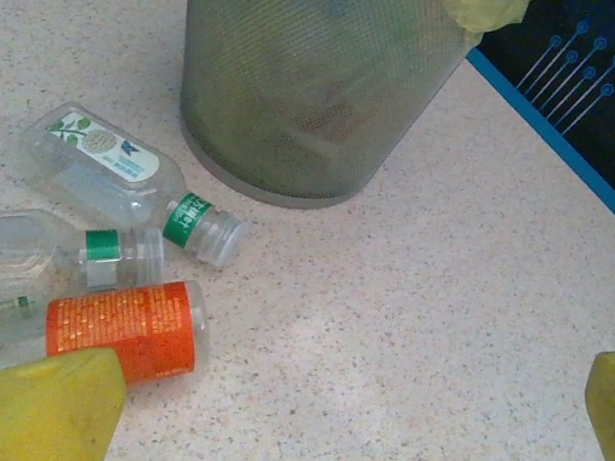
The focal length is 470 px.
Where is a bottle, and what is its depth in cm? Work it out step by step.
Location: (84, 163)
Endpoints: (27, 130), (234, 248)
Apparent span = sqrt((234 - 27)^2 + (248 - 130)^2) = 238 px
Real span: about 16.5 cm
Distance = focal length * real span / apparent span = 470 * 16.5 / 238 = 32.6 cm
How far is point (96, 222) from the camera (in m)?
0.353
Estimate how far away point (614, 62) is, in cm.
67.1
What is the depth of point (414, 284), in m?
0.444
